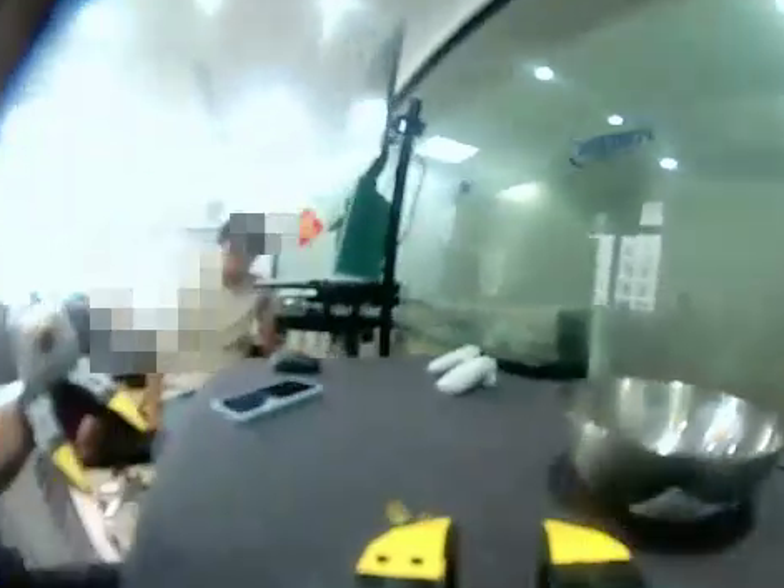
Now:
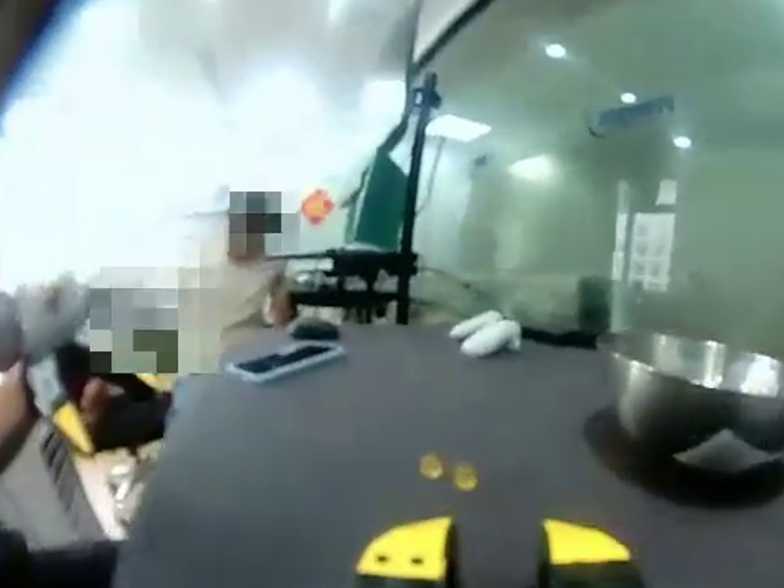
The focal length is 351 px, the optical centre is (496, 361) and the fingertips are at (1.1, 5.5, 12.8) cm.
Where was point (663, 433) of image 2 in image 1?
[618, 488]
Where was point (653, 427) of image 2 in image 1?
[609, 481]
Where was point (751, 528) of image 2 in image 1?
[717, 569]
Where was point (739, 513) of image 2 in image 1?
[704, 557]
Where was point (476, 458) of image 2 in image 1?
[447, 501]
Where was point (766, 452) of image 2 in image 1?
[726, 502]
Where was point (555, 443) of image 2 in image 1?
[524, 485]
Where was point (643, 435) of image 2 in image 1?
[600, 489]
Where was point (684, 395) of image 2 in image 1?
[636, 457]
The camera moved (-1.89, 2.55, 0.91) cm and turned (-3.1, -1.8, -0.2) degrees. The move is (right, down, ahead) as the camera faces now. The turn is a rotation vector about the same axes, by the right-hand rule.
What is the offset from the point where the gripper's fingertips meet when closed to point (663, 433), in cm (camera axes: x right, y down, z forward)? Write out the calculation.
Match in image 1: (618, 488)
Lens distortion: too large to triangulate
Depth ≈ 21.0 cm
Right of the camera ≈ 11.0 cm
Down from the camera ≈ 4.8 cm
Offset = (right, down, depth) - fingertips = (11.0, 4.8, 21.0) - (1.1, 5.5, 12.8) = (9.9, -0.7, 8.2) cm
Between the fingers? no
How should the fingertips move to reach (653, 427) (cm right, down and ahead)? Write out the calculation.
Match in image 1: (609, 481)
Lens distortion: too large to triangulate
Depth ≈ 21.5 cm
Right of the camera ≈ 10.5 cm
Down from the camera ≈ 4.4 cm
Offset = (right, down, depth) - fingertips = (10.5, 4.4, 21.5) - (1.1, 5.5, 12.8) = (9.4, -1.1, 8.7) cm
Between the fingers? no
